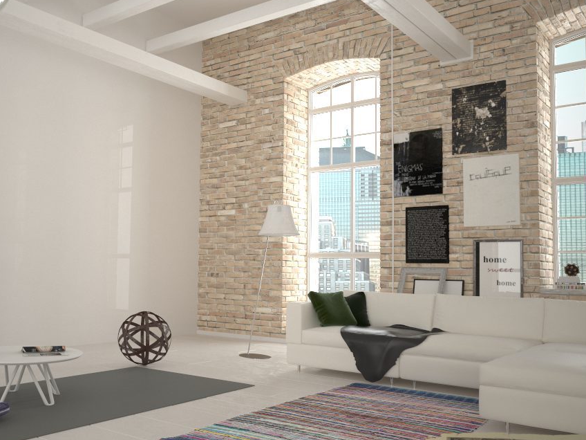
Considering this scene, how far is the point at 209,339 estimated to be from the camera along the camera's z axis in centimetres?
869

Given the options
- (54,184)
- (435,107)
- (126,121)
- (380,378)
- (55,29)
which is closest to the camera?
(380,378)

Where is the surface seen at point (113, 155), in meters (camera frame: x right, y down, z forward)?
(-2.42, -0.88, 8.11)

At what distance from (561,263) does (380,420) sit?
13.9ft

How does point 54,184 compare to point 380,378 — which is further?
point 54,184

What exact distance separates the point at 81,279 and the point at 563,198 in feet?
19.1

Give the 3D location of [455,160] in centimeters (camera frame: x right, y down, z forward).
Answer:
(186, -68, 755)

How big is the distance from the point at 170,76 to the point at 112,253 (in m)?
2.46

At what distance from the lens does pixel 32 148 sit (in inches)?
276

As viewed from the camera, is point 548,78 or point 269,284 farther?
point 269,284

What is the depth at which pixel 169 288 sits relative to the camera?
8.94m

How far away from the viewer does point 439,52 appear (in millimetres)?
7367

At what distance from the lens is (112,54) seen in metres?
7.05

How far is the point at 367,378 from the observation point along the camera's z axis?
560 centimetres

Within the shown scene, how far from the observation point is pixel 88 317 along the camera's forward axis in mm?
7630

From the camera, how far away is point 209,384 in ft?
16.9

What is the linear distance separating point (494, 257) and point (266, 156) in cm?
340

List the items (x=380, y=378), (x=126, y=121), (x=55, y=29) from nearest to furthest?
(x=380, y=378)
(x=55, y=29)
(x=126, y=121)

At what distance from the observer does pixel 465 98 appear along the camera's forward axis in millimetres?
7543

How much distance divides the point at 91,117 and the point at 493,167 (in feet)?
16.1

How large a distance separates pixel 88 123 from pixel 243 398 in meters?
4.65

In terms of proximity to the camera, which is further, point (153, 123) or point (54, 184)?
point (153, 123)

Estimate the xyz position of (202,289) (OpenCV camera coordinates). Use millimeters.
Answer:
(-1389, 1074, 9416)
